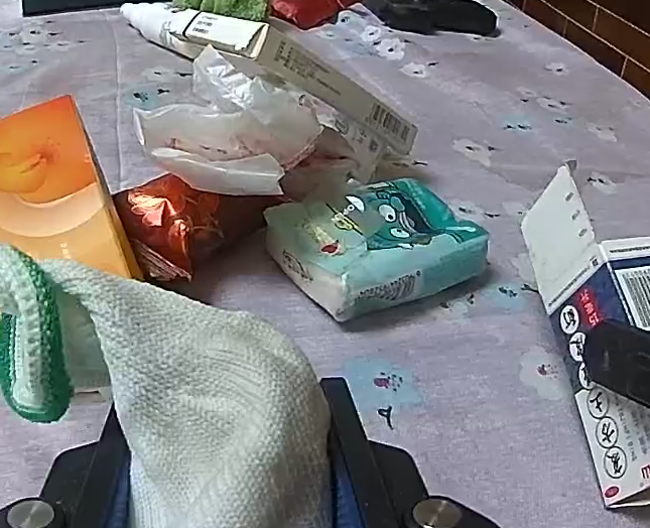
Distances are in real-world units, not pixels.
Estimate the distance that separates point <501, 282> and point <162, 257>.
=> Approximately 137mm.
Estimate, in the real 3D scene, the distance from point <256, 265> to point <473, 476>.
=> Best guess: 113mm.
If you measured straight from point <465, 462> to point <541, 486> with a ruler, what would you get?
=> Roughly 26mm in a straight line.
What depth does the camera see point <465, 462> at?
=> Approximately 180mm.
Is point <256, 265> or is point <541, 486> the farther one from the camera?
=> My answer is point <256, 265>.
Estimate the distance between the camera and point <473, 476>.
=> About 176mm from the camera.
